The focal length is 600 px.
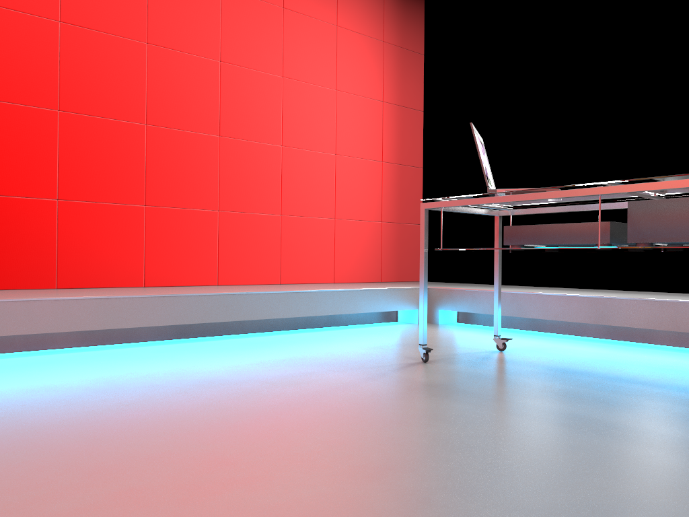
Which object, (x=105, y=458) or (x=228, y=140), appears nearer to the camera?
(x=105, y=458)

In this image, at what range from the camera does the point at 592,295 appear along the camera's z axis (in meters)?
3.23

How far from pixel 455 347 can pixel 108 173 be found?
2232mm

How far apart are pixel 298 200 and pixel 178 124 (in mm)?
1026

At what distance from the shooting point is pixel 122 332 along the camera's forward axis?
117 inches

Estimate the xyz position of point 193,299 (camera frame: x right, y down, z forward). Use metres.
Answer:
(-0.76, 0.21, 3.01)

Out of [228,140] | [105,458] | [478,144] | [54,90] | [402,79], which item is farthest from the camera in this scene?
[402,79]

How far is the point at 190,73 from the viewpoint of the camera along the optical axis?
3855 mm

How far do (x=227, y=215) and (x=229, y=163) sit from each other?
1.17 ft

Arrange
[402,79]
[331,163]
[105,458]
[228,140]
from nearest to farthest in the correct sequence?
[105,458] < [228,140] < [331,163] < [402,79]

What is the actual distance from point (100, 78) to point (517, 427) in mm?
3085

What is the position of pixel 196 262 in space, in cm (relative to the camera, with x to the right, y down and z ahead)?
(-97, 3, 389)

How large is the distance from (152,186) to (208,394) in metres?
2.16

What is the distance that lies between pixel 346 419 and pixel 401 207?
11.9 ft

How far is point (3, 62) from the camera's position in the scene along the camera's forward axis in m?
3.17

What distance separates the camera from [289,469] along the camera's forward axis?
3.98 ft

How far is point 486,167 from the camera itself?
2.50 metres

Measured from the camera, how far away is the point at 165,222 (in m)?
3.75

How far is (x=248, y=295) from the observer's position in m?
3.22

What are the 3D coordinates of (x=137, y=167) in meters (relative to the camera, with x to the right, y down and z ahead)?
(-1.26, -0.55, 3.64)

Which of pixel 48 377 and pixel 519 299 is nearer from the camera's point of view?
pixel 48 377

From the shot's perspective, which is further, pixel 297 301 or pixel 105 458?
pixel 297 301

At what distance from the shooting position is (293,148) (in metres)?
4.38
